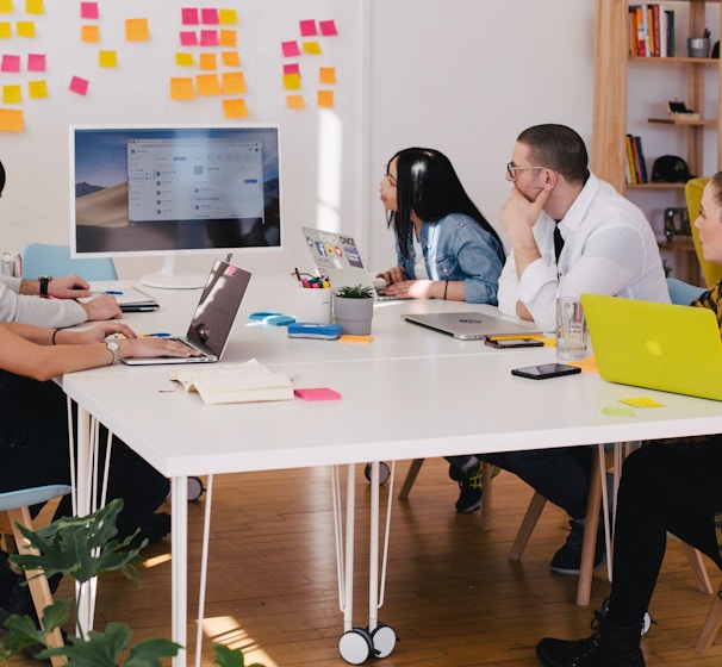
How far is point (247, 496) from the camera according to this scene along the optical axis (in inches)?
145

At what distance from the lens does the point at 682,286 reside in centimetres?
302

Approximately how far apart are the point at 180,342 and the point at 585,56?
3.82m

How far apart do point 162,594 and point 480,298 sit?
48.2 inches

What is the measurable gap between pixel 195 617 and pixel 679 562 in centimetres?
129

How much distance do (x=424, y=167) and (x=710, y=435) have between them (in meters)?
1.72

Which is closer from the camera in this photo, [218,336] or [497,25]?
[218,336]

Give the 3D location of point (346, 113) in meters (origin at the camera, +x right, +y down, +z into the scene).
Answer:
(-0.07, -1.00, 5.26)

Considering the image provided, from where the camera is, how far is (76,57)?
4.86 m

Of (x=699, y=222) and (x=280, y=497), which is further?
(x=280, y=497)

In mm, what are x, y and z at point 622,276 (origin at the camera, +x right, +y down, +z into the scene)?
(630, -136, 2795)

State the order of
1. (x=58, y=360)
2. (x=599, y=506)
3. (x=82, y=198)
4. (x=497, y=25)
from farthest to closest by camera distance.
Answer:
(x=497, y=25) > (x=82, y=198) > (x=599, y=506) > (x=58, y=360)

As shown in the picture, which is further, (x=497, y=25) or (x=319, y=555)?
(x=497, y=25)

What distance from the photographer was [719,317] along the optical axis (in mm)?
2199

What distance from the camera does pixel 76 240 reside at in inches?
139

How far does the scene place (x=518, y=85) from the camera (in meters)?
5.55

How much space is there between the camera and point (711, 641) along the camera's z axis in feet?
8.15

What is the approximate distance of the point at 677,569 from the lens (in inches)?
119

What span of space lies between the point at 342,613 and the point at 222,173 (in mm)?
1577

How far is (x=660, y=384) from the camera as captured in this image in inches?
80.2

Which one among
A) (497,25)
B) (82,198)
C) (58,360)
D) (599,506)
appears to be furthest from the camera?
(497,25)

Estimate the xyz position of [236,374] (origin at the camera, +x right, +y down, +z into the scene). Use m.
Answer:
(-0.22, 0.07, 2.06)

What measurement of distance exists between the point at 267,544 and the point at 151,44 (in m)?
2.58
